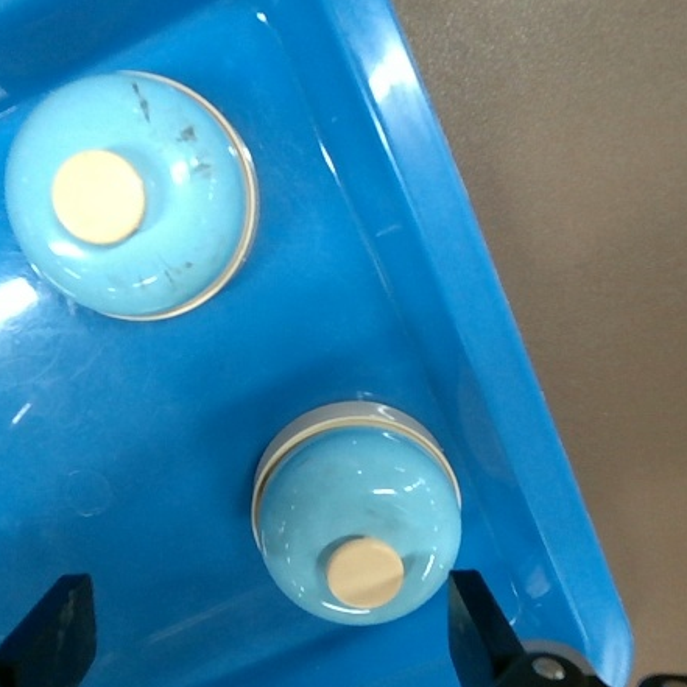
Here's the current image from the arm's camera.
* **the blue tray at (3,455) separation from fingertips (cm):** 9.5
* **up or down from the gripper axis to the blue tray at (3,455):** up
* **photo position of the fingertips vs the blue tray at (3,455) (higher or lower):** lower
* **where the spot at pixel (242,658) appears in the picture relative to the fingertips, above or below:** below
